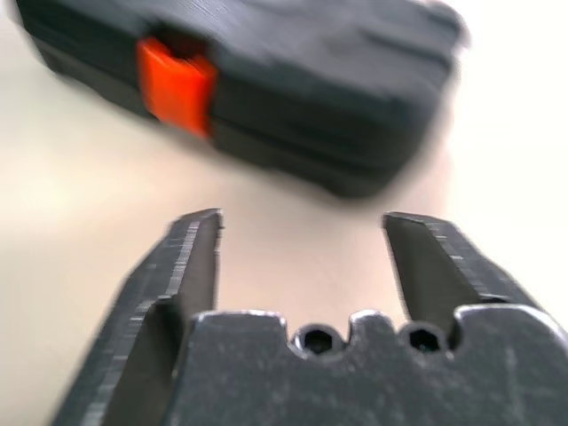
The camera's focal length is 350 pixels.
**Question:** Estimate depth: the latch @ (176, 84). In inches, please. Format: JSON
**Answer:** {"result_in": 6.4}

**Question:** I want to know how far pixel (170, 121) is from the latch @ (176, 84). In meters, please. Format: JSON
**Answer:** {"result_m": 0.024}

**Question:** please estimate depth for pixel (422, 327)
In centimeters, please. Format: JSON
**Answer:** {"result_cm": 5.9}

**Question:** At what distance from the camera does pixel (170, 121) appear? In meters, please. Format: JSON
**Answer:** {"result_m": 0.182}

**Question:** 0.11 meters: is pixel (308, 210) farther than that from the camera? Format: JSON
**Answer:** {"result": true}

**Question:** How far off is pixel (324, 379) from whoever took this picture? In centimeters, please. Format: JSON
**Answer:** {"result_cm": 4.8}

